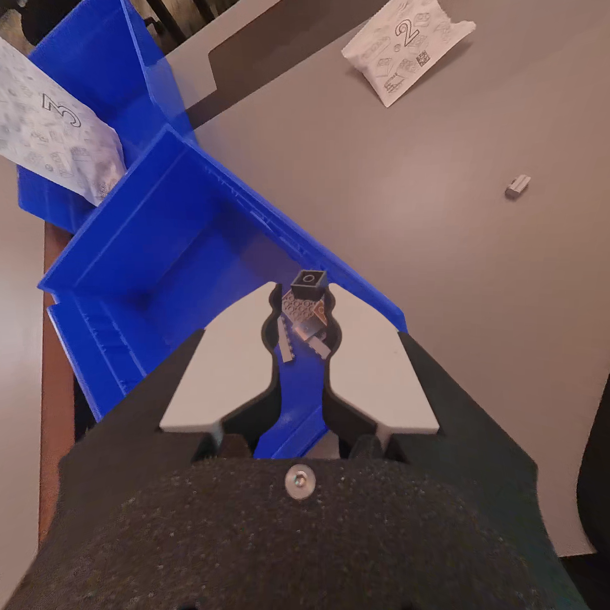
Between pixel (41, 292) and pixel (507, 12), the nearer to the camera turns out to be pixel (507, 12).
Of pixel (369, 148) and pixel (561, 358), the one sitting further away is pixel (369, 148).
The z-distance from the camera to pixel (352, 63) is 305 mm.
